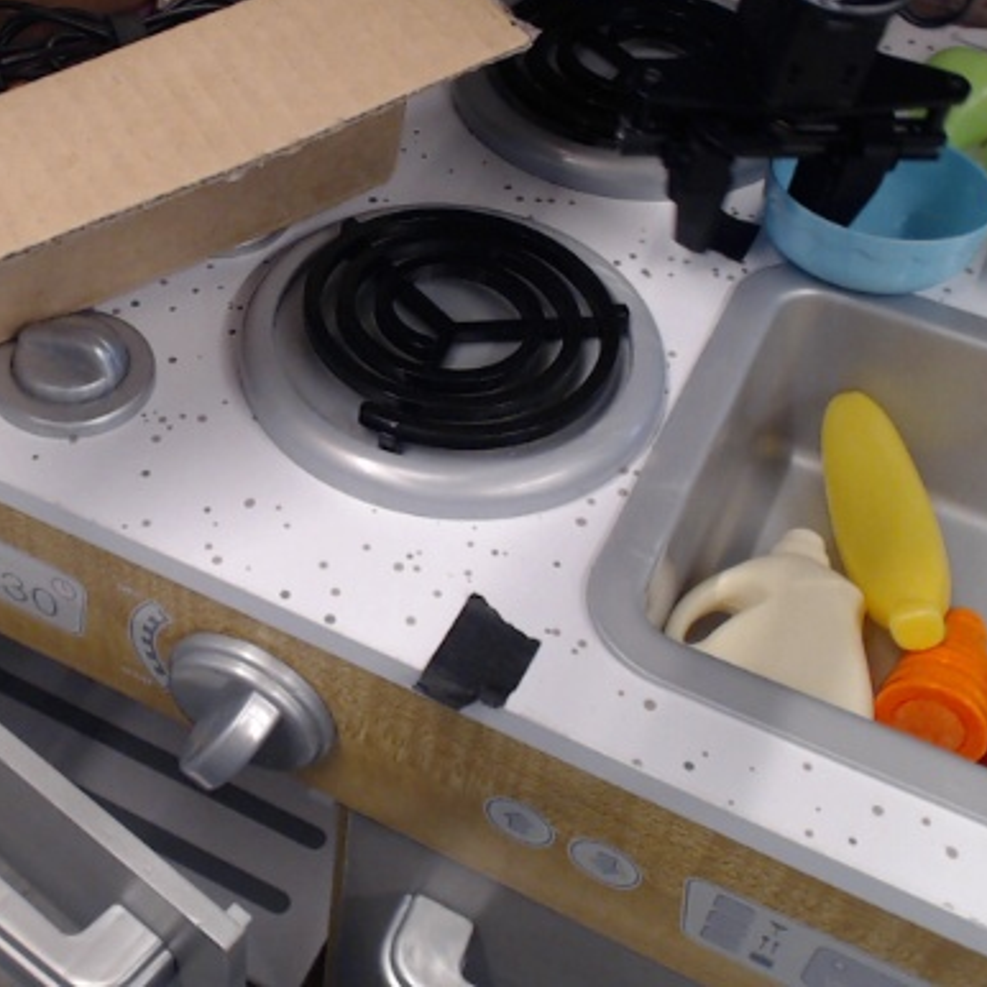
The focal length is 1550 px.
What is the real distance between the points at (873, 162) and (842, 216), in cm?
2.6
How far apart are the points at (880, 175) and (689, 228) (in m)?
0.06
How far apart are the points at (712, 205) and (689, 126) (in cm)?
3.0
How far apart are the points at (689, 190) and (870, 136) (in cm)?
5.7
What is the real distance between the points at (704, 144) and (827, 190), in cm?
5.5
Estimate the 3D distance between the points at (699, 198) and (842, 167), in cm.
4.6
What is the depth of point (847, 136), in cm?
49.3
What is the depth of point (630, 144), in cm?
49.4
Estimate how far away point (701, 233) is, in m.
0.52
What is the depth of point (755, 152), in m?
0.50
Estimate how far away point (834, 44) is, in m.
0.45
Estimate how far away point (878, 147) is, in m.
0.49
